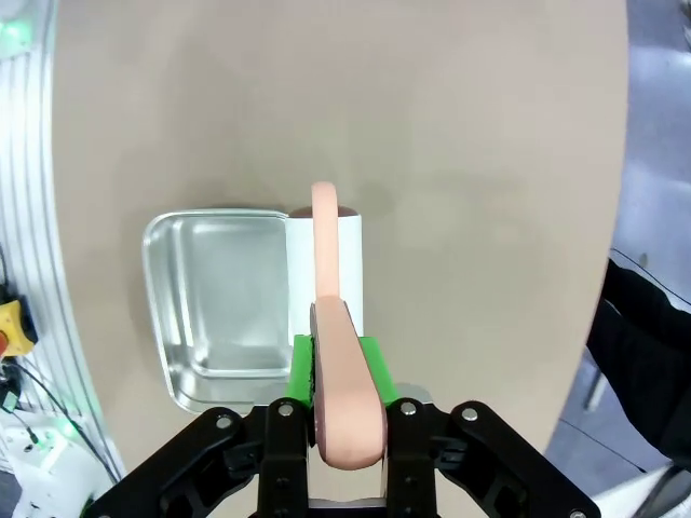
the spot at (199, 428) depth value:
95 mm.
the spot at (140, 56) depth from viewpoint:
264 mm.
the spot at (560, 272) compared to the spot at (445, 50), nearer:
The spot at (445, 50).
